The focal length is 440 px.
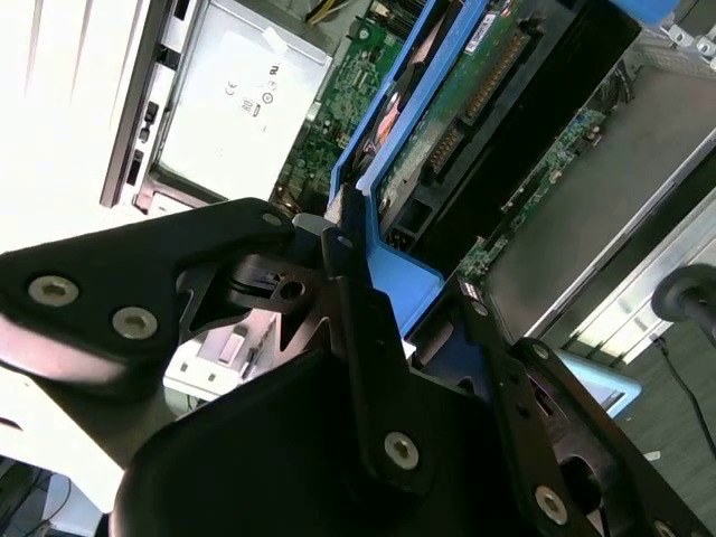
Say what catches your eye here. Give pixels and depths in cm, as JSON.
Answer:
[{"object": "disk", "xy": [482, 101], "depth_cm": 12.0}]

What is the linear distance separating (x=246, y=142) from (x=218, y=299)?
0.215 meters

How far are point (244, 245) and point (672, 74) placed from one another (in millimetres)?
417

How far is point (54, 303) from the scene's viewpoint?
0.064 meters

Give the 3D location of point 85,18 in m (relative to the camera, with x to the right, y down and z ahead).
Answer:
(-0.242, -0.220, 0.390)

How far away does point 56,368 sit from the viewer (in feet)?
0.204

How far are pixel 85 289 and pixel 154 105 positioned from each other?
24.0cm

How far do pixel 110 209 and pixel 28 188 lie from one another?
0.252 meters

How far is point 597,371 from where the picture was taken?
1.866 ft

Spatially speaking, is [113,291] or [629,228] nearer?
[113,291]

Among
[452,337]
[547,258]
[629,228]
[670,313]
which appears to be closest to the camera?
[452,337]

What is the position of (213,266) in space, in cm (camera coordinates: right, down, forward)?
(-3.0, 0.0, 9.1)

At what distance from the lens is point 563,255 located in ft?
1.218

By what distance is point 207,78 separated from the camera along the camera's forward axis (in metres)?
0.271

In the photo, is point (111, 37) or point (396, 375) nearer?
point (396, 375)

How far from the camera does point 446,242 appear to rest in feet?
0.450

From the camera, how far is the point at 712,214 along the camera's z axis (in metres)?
0.486

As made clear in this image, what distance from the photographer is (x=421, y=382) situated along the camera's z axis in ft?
0.287
